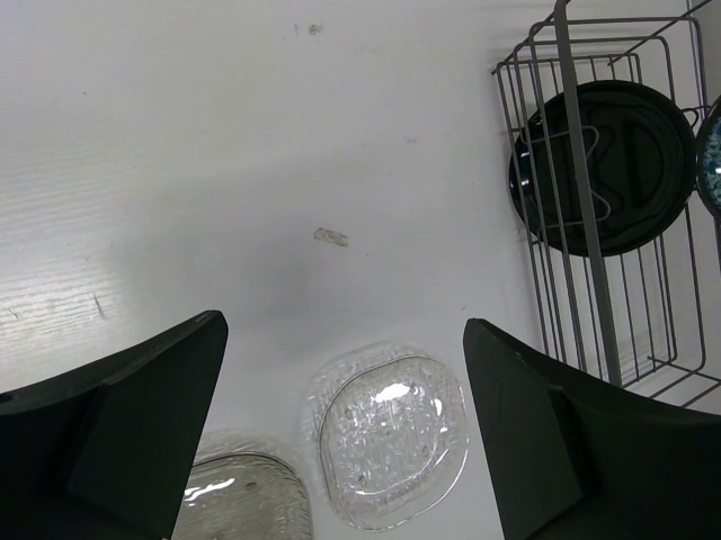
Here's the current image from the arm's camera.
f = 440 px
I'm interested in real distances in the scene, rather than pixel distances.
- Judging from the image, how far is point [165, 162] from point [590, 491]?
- 31.9 cm
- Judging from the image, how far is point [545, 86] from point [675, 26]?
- 24.8 cm
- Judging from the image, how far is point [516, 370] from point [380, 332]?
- 28.9 cm
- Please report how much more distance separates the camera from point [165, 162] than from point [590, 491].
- 24.3 cm
